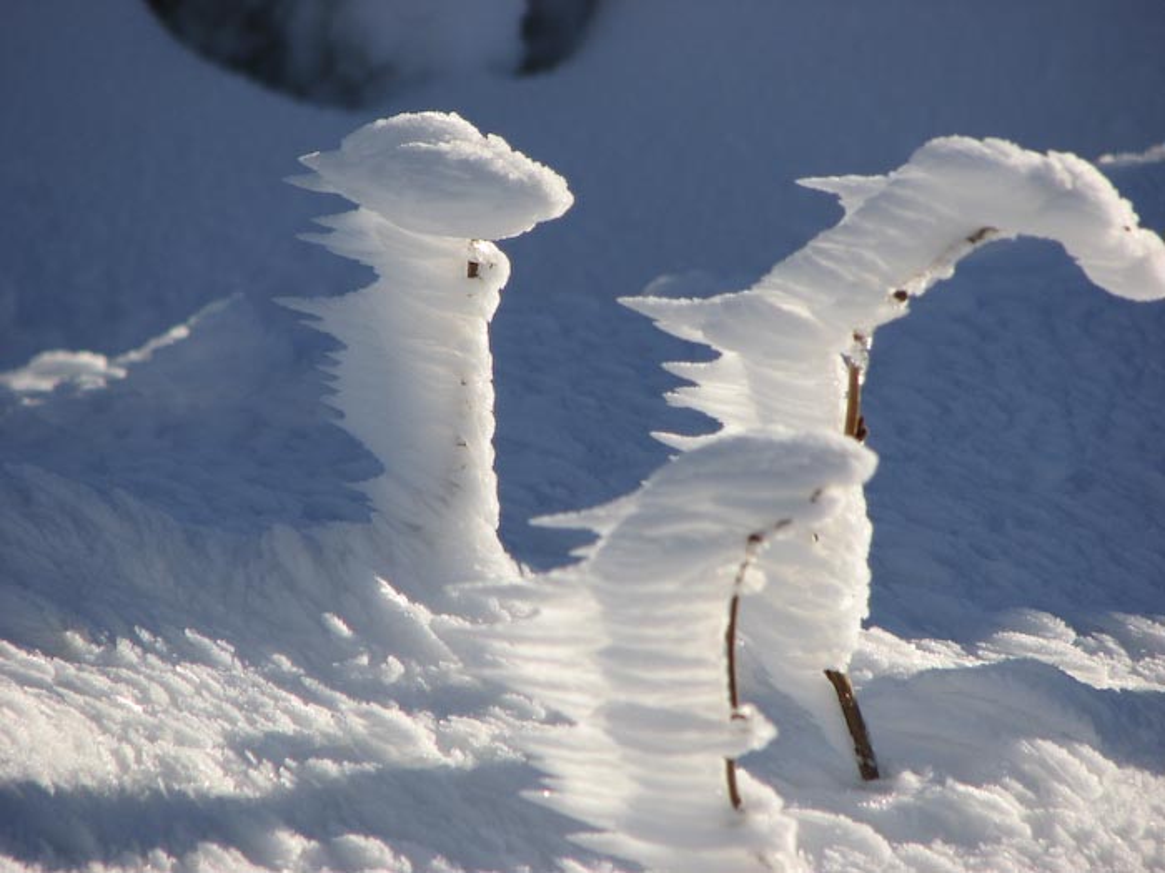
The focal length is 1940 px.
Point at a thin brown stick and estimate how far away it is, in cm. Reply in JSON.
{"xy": [731, 646], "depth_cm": 78.3}
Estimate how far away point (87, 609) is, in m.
1.024
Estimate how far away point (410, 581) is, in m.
1.123
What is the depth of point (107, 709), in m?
0.936
